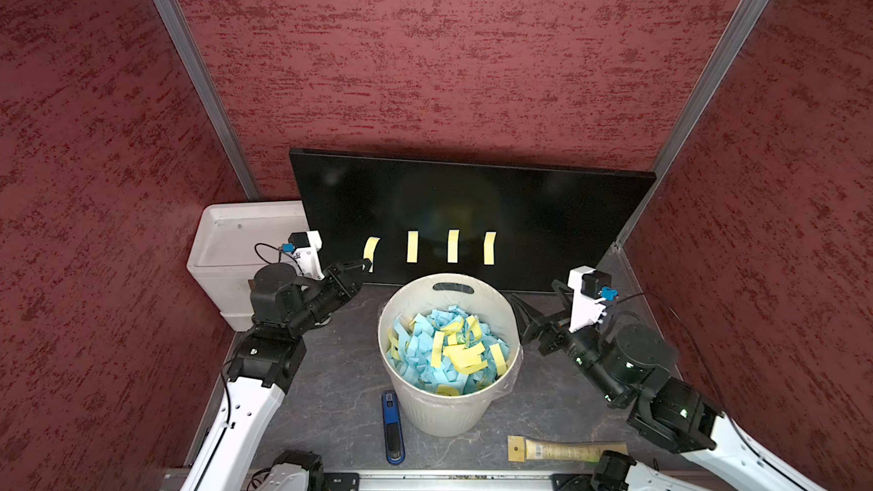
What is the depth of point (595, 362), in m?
0.50
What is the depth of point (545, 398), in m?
0.89
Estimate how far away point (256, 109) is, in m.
0.93
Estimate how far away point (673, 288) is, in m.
1.01
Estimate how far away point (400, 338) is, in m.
0.77
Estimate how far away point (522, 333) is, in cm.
56.8
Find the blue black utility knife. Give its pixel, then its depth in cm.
(391, 413), 83.0 cm
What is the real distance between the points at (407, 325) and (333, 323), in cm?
31.3
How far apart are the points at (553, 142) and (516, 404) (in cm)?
69.7
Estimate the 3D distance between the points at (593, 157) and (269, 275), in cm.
93.1
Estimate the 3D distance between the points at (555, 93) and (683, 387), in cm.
72.5
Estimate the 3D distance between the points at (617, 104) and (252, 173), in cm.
102.2
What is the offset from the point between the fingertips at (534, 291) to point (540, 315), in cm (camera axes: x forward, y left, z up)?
-8.5, 1.5, -3.1
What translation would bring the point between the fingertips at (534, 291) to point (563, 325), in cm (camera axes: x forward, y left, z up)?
-9.3, -1.5, -4.3
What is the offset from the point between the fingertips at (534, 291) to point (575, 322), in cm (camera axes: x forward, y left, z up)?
-9.2, -3.3, -3.9
